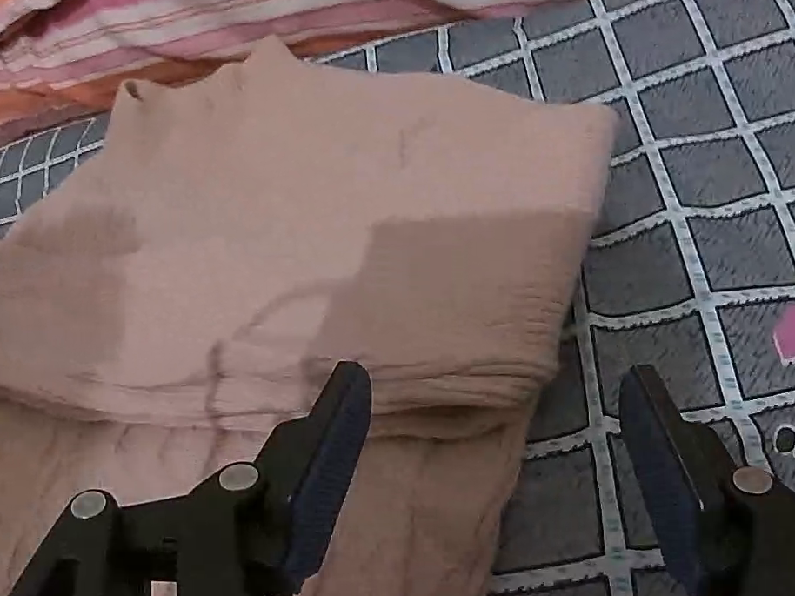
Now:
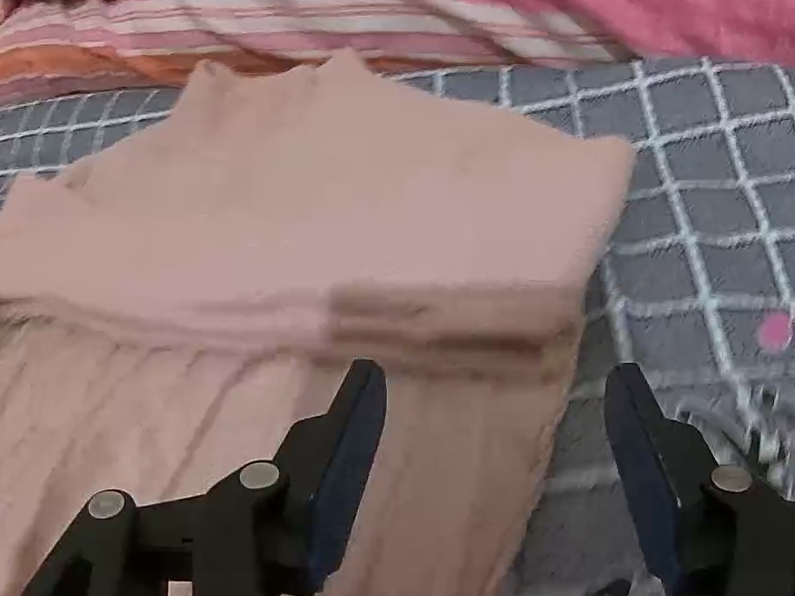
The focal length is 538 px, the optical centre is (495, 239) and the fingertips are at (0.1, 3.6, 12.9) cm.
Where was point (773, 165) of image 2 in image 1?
[777, 104]
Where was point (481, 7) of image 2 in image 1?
out of view
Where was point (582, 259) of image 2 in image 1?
[554, 258]
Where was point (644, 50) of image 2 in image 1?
out of view
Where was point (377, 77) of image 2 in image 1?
[303, 63]
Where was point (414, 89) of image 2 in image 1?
[344, 69]
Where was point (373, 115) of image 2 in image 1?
[303, 107]
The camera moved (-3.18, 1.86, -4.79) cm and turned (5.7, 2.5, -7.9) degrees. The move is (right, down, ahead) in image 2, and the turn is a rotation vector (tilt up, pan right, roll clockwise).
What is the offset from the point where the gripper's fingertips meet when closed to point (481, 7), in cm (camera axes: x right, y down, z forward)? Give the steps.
Same point in image 1: out of view, so can't triangulate
Depth by eye ≈ 32.4 cm
Right of the camera ≈ -0.9 cm
Down from the camera ≈ -14.9 cm
From the fingertips = (right, down, depth) − fingertips = (-0.9, -14.9, 32.4) − (0.1, 3.6, 12.9) = (-1.0, -18.5, 19.5) cm
Is that point where the fingertips would close? no
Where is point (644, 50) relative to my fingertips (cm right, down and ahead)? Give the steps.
Same point in image 1: out of view, so can't triangulate
Depth by eye ≈ 31.1 cm
Right of the camera ≈ 9.2 cm
Down from the camera ≈ -11.7 cm
From the fingertips = (right, down, depth) − fingertips = (9.2, -11.7, 31.1) − (0.1, 3.6, 12.9) = (9.1, -15.3, 18.2) cm
Is that point where the fingertips would close? no
